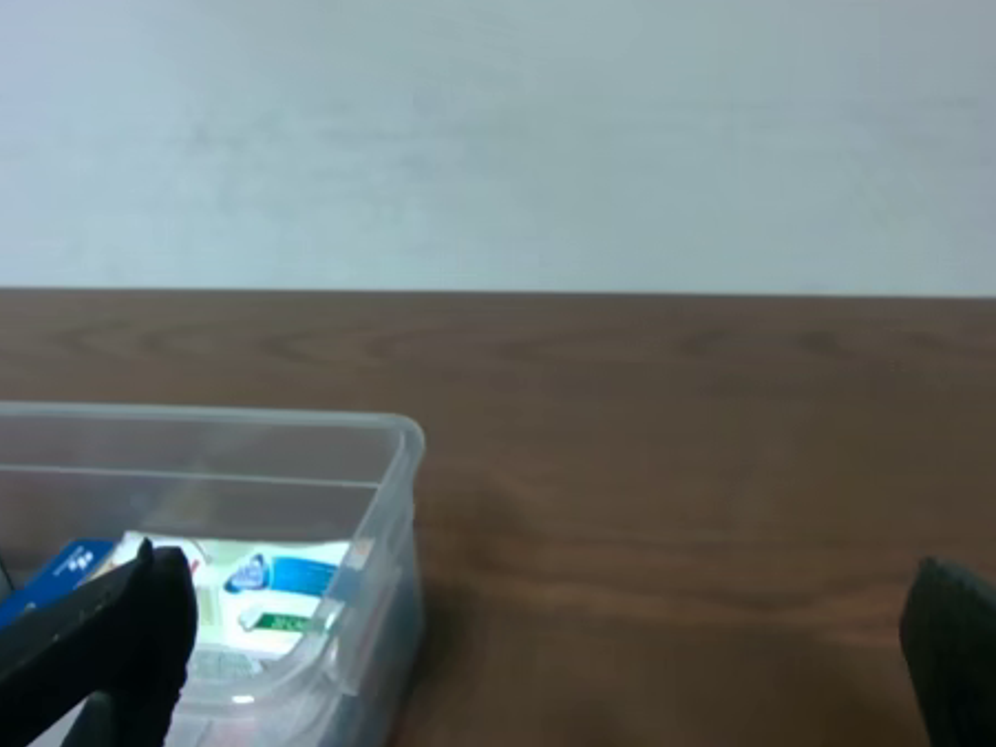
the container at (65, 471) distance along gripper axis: 21 centimeters.
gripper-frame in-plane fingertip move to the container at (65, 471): Left: 23 centimeters and down: 12 centimeters.
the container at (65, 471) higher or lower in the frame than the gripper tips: Higher.
